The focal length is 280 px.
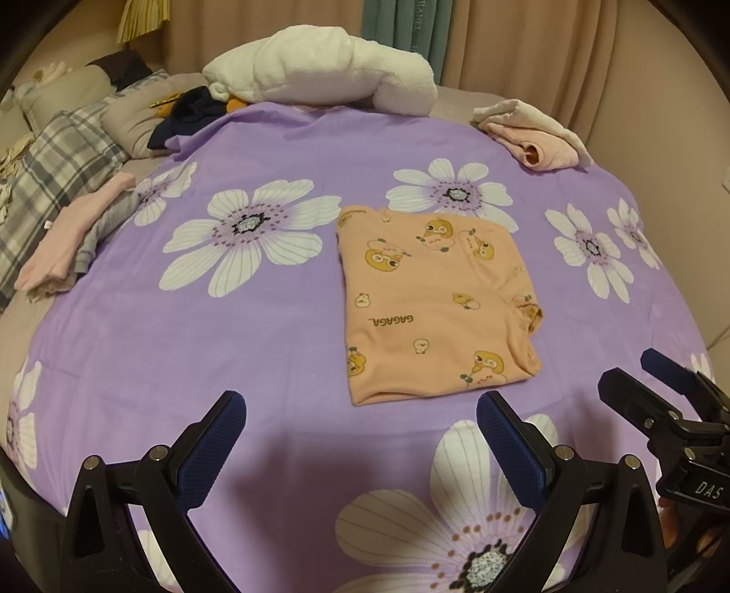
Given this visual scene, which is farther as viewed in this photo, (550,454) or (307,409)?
(307,409)

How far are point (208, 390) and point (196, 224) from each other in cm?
26.4

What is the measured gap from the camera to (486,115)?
21.48 inches

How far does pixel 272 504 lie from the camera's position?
159 millimetres

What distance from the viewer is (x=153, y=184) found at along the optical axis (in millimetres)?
424

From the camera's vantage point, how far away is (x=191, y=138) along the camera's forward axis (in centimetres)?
44.4

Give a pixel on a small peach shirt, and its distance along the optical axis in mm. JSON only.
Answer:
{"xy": [429, 301], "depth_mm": 245}

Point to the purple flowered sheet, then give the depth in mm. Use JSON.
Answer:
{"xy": [205, 342], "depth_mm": 234}

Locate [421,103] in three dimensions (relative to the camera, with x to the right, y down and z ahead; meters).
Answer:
(0.122, -0.440, 0.465)

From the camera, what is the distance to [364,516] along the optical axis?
0.160m

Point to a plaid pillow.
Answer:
(50, 164)

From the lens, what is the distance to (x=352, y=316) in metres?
0.238

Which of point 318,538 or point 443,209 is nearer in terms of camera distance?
point 318,538

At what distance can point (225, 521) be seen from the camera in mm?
143

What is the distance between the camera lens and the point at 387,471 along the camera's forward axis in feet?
0.597

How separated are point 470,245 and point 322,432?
0.254 m

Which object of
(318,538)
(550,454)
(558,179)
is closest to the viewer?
(550,454)

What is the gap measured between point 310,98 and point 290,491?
657 mm

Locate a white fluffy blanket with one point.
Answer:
(320, 69)

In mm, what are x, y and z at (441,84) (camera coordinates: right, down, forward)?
(358, -1049, 946)

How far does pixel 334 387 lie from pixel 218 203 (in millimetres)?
349
